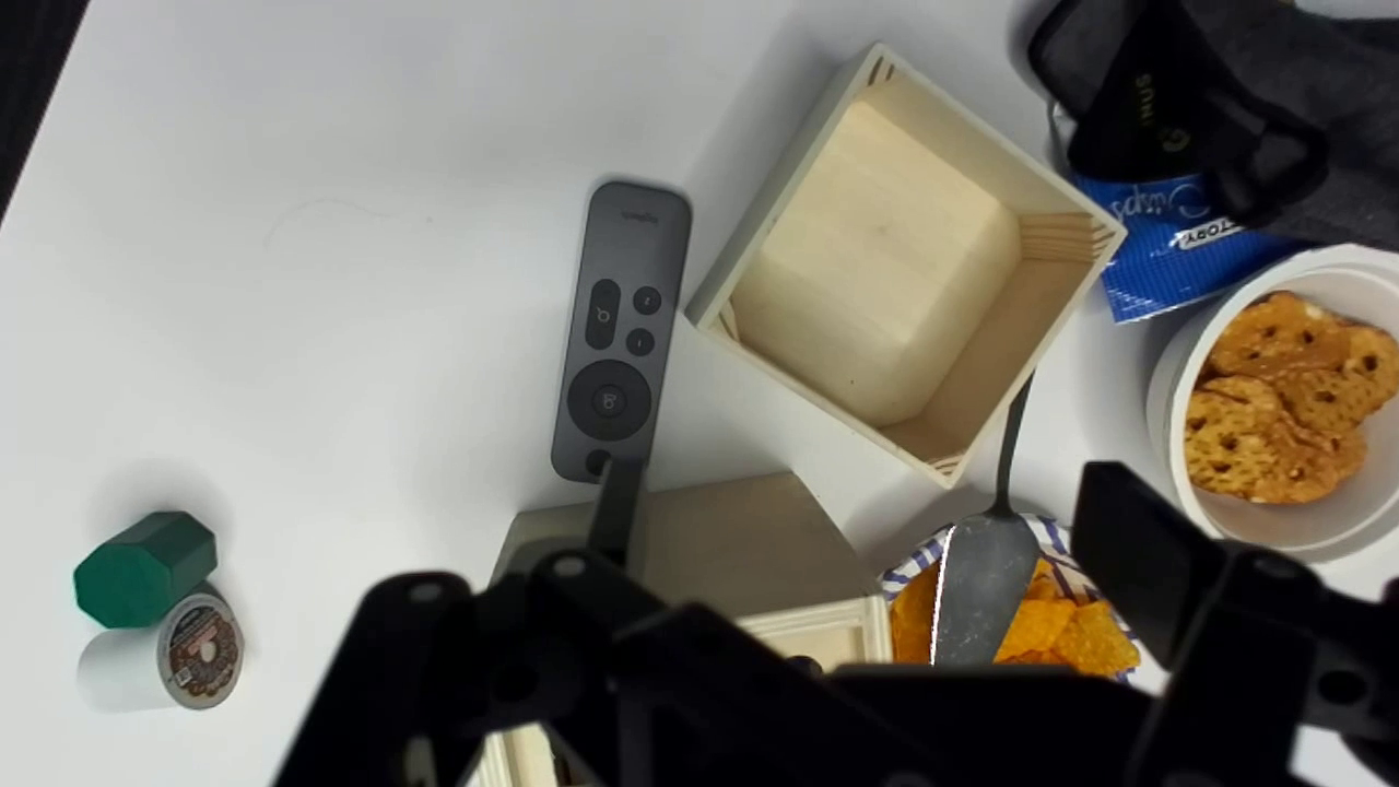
Input: The remote — how wide is it in reality in cm? Digits only.
Output: 4.8
Input: If I'm looking through this camera, how far away is the spatula in cm? Digits only.
Output: 38.0
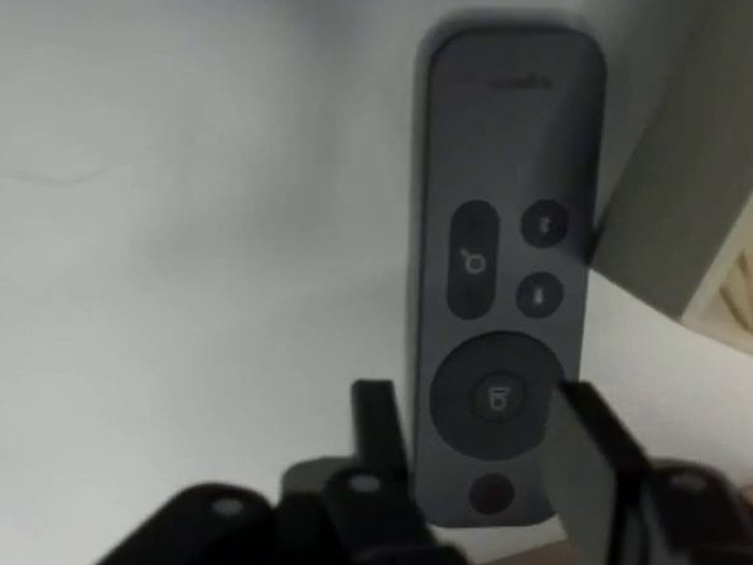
Input: The remote control — how wide is it in reality in cm? Digits only.
Output: 4.9
Input: If I'm looking through this camera, how far away is the remote control in cm? Digits only.
Output: 24.0
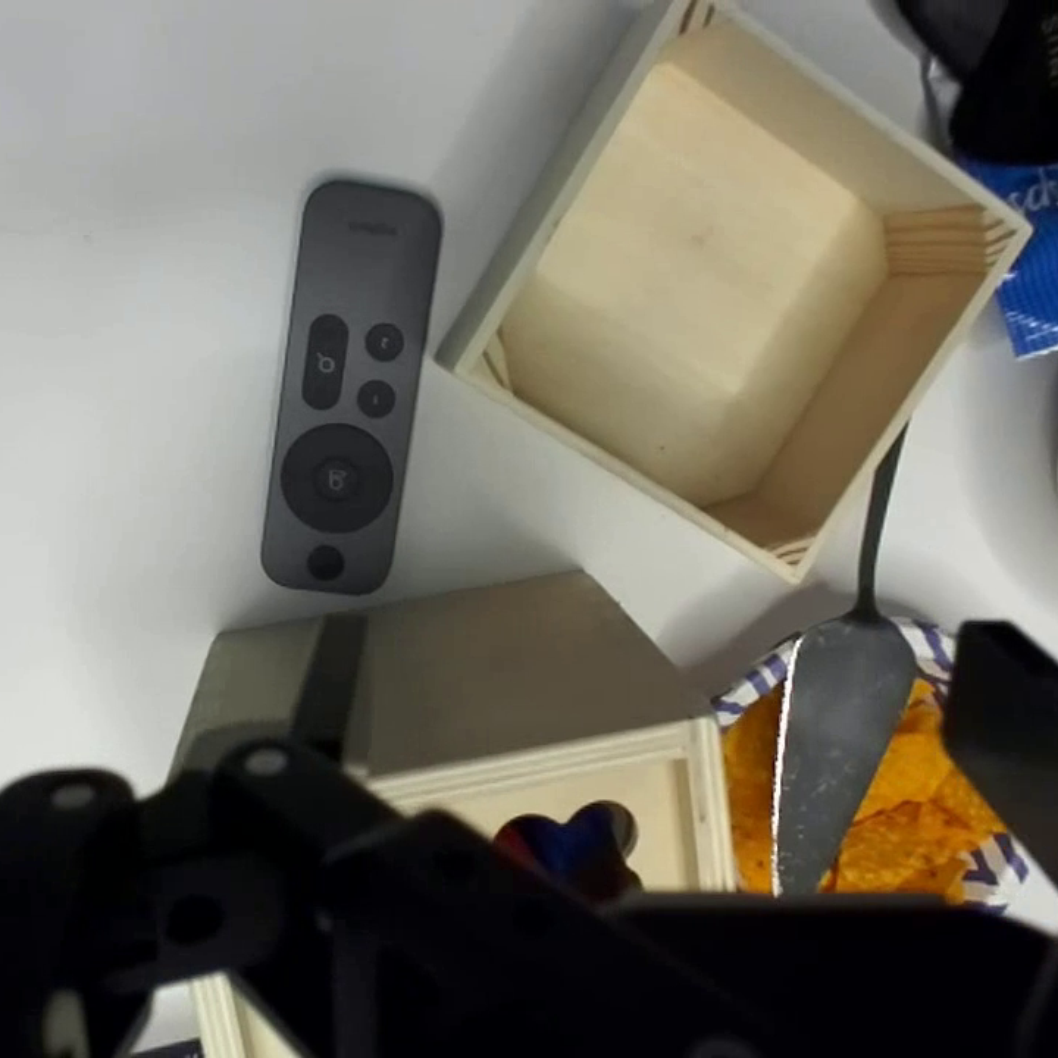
Input: If I'm looking through this camera, how far away is the remote control in cm? Digits only.
Output: 37.1
